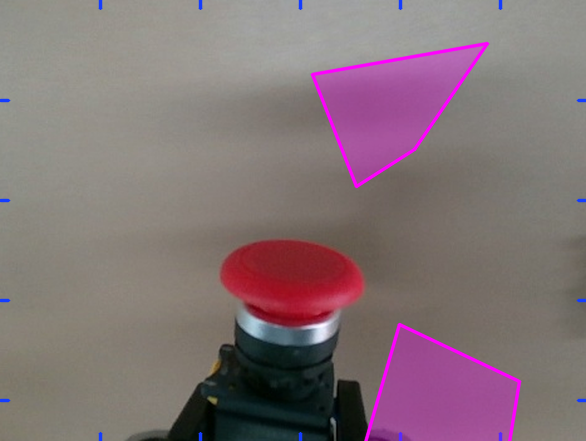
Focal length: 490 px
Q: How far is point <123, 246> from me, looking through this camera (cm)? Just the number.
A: 36.2
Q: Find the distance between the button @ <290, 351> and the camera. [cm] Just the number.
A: 12.8
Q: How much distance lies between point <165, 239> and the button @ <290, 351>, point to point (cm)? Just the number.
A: 24.7
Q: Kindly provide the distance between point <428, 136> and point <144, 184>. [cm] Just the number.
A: 19.6
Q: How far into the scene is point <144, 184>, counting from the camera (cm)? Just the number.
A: 34.5
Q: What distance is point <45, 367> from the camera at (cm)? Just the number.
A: 40.5
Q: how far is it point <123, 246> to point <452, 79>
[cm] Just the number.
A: 25.6
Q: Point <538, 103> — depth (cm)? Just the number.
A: 29.9
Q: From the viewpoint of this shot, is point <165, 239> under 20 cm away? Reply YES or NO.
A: NO
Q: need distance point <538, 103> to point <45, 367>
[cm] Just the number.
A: 42.2
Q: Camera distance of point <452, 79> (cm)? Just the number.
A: 30.1
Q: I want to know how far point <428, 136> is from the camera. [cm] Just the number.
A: 31.3
